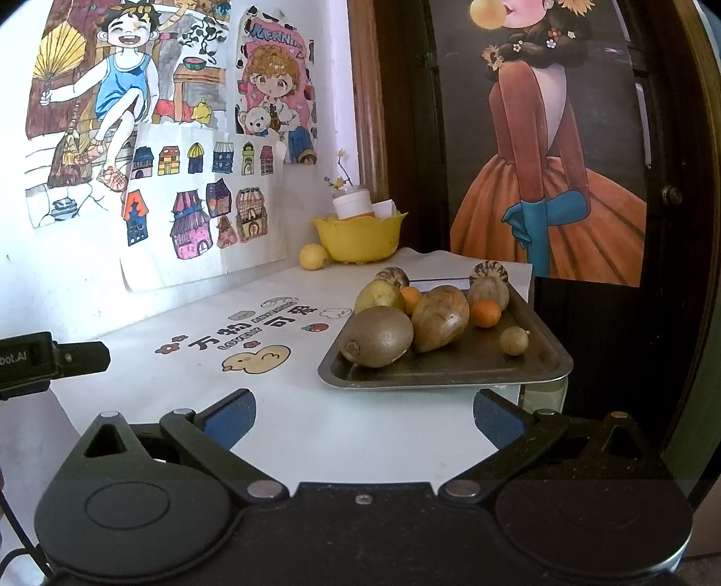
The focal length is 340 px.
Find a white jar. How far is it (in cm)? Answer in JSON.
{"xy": [350, 204], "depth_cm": 69.5}
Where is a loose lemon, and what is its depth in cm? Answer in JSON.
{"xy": [312, 256], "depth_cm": 68.6}
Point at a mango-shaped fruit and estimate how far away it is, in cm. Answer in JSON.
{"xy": [439, 318], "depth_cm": 30.1}
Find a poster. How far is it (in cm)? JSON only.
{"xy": [554, 158], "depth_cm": 75.1}
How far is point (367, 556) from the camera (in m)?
0.039
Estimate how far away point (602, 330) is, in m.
0.824
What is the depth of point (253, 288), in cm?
59.1
